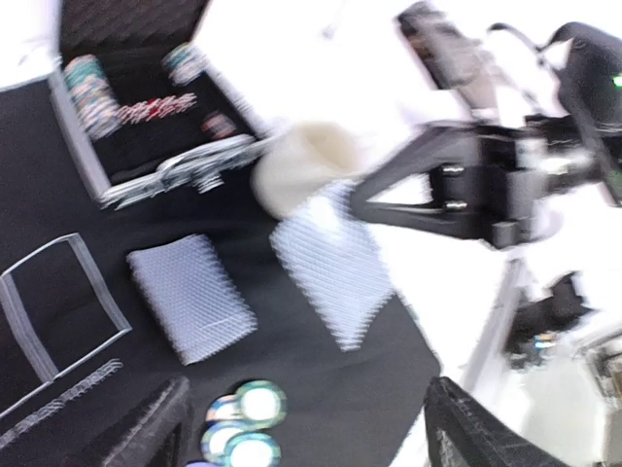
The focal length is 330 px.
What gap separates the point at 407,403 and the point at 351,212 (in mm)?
248

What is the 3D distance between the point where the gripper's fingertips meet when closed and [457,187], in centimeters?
13.9

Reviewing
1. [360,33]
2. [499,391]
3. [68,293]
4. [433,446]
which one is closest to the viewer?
[433,446]

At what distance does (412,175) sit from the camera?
17.1cm

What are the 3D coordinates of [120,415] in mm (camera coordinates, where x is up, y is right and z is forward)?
(-135, -135, 186)

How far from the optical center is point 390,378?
318 mm

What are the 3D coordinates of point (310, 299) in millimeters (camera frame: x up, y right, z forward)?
(-69, 2, 322)

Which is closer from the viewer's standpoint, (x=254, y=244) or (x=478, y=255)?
(x=254, y=244)

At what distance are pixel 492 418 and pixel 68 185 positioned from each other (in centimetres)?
34.0

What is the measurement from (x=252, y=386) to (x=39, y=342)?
17.2 cm

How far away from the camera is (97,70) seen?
291 millimetres

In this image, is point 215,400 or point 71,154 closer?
point 215,400

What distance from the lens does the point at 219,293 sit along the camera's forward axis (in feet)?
0.854

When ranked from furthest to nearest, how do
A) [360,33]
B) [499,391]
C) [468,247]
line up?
1. [360,33]
2. [468,247]
3. [499,391]

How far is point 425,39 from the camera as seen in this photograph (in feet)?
0.504

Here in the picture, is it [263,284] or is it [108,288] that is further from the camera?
[263,284]

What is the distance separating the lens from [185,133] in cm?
34.7

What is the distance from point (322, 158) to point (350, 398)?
0.261m

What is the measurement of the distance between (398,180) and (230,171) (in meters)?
0.233

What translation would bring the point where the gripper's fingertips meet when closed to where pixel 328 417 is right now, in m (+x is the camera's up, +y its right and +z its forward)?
(-0.117, 0.018, 0.171)

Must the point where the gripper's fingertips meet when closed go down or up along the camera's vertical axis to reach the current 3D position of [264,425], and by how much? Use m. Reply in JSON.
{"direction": "down", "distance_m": 0.104}

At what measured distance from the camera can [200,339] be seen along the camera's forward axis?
0.753 ft

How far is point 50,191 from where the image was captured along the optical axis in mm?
239

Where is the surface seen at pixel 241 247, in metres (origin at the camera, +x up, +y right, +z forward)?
(-0.018, -0.064, 0.312)

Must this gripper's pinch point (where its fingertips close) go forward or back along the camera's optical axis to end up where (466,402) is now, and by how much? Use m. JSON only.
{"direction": "back", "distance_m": 0.022}

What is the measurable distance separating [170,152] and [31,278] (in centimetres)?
19.2

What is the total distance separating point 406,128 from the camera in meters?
0.685
